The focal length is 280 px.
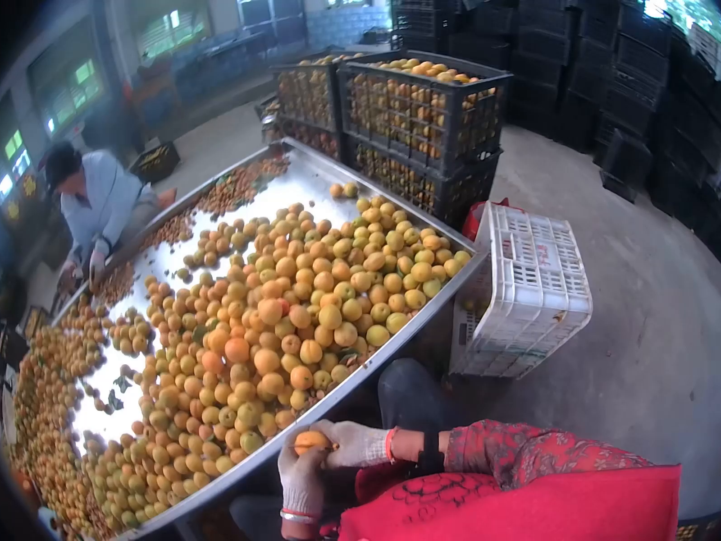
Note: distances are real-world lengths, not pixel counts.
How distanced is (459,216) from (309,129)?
0.731m

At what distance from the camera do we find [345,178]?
0.947 metres

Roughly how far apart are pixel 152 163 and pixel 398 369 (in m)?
2.551

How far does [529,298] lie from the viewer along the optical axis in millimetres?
517

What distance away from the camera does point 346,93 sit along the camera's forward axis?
785 mm

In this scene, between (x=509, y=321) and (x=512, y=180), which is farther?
(x=512, y=180)

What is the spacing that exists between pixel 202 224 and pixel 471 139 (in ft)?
3.152

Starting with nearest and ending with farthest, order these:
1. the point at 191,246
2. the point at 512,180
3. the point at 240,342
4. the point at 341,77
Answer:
the point at 240,342, the point at 341,77, the point at 191,246, the point at 512,180

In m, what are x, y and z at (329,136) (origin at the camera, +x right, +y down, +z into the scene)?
(-0.130, -0.536, 1.017)

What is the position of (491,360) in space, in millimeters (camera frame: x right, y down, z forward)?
(411, 289, 778)

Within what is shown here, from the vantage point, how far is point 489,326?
59.9 cm

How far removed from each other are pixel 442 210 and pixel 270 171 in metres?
0.708

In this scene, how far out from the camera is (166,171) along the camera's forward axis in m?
1.826

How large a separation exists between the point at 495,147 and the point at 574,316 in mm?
632

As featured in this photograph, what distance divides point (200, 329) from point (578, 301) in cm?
92.4

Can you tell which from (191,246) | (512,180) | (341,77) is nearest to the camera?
(341,77)

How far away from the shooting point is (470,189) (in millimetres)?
865

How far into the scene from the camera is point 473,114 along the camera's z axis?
60.0 cm

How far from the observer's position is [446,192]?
77.5cm

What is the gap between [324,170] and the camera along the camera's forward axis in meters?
1.025

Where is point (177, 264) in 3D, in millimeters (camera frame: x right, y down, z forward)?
(-637, -18, 808)

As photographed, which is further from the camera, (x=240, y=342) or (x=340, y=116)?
(x=340, y=116)
